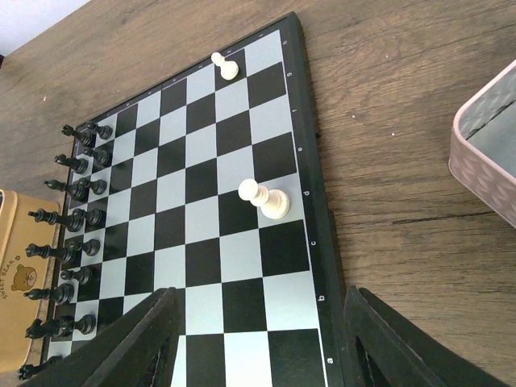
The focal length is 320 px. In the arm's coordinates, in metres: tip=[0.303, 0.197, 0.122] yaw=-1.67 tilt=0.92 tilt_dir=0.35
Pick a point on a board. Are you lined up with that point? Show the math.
Board: at (256, 280)
Where the gripper would land if it went straight down: (344, 309)
Error right in the picture ≈ -0.054 m
Error up in the picture ≈ 0.018 m
Picture right, in the arm's axes = (cos(yaw), sin(yaw)) = (cos(-1.67), sin(-1.67)) = (-0.099, -0.995)
Picture up, in the arm's axes = (-sin(yaw), cos(yaw)) = (0.995, -0.099)
Move = error right × picture right + error up × picture up = -0.054 × (-0.099, -0.995) + 0.018 × (0.995, -0.099) = (0.023, 0.052) m
New position = tip + move = (0.303, 0.197) + (0.023, 0.052) = (0.326, 0.249) m
Length of the move = √(0.023² + 0.052²) = 0.057 m
Lined up (within 0.02 m)? 0.057 ≥ 0.02, so no
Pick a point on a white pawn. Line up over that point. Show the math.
White pawn: at (272, 201)
Where the gripper would land if it went straight down: (344, 309)
Error right in the picture ≈ -0.033 m
Error up in the picture ≈ 0.061 m
Picture right, in the arm's axes = (cos(yaw), sin(yaw)) = (cos(-1.67), sin(-1.67)) = (-0.099, -0.995)
Picture up, in the arm's axes = (-sin(yaw), cos(yaw)) = (0.995, -0.099)
Move = error right × picture right + error up × picture up = -0.033 × (-0.099, -0.995) + 0.061 × (0.995, -0.099) = (0.064, 0.027) m
New position = tip + move = (0.303, 0.197) + (0.064, 0.027) = (0.367, 0.224) m
Length of the move = √(0.064² + 0.027²) = 0.069 m
Lined up already (within 0.02 m)? 0.069 ≥ 0.02, so no
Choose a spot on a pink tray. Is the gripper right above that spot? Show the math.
Pink tray: at (495, 108)
Where the gripper would land if it went straight down: (344, 309)
Error right in the picture ≈ 0.089 m
Error up in the picture ≈ 0.098 m
Picture right, in the arm's axes = (cos(yaw), sin(yaw)) = (cos(-1.67), sin(-1.67)) = (-0.099, -0.995)
Picture up, in the arm's axes = (-sin(yaw), cos(yaw)) = (0.995, -0.099)
Move = error right × picture right + error up × picture up = 0.089 × (-0.099, -0.995) + 0.098 × (0.995, -0.099) = (0.089, -0.098) m
New position = tip + move = (0.303, 0.197) + (0.089, -0.098) = (0.392, 0.099) m
Length of the move = √(0.089² + (-0.098)²) = 0.132 m
Lined up (within 0.02 m)? 0.132 ≥ 0.02, so no
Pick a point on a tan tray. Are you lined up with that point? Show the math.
Tan tray: at (22, 273)
Where the gripper would land if it went straight down: (344, 309)
Error right in the picture ≈ -0.327 m
Error up in the picture ≈ 0.033 m
Picture right, in the arm's axes = (cos(yaw), sin(yaw)) = (cos(-1.67), sin(-1.67)) = (-0.099, -0.995)
Picture up, in the arm's axes = (-sin(yaw), cos(yaw)) = (0.995, -0.099)
Move = error right × picture right + error up × picture up = -0.327 × (-0.099, -0.995) + 0.033 × (0.995, -0.099) = (0.065, 0.322) m
New position = tip + move = (0.303, 0.197) + (0.065, 0.322) = (0.368, 0.519) m
Length of the move = √(0.065² + 0.322²) = 0.328 m
Lined up (within 0.02 m)? 0.328 ≥ 0.02, so no
